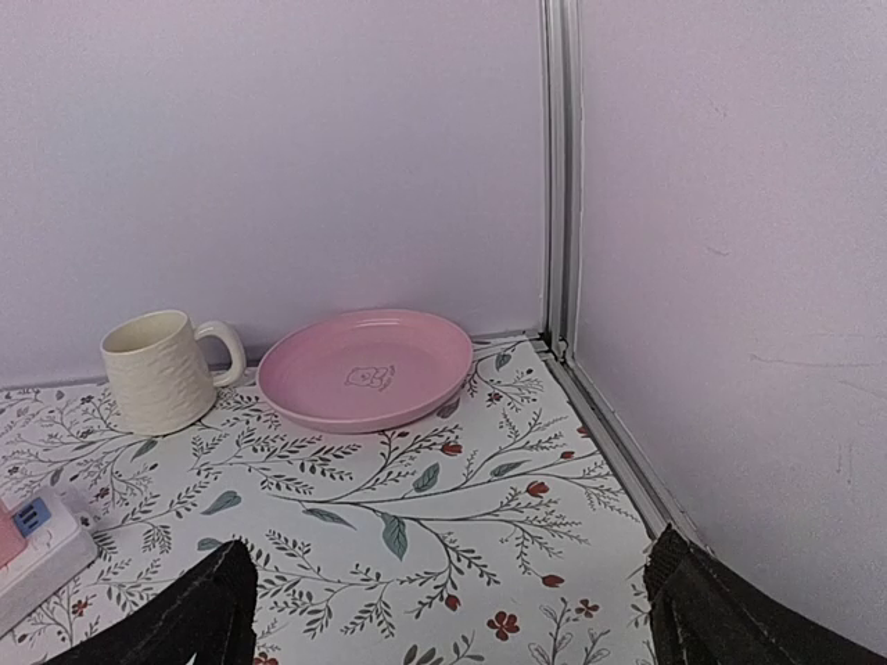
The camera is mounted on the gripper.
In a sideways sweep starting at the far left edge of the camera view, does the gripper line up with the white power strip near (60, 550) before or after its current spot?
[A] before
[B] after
A
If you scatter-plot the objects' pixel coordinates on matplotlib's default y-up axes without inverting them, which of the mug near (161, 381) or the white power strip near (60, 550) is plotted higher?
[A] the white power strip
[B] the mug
A
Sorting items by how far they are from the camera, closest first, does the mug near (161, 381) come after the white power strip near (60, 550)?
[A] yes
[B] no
A
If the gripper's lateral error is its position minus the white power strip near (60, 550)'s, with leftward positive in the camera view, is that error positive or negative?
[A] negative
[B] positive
A
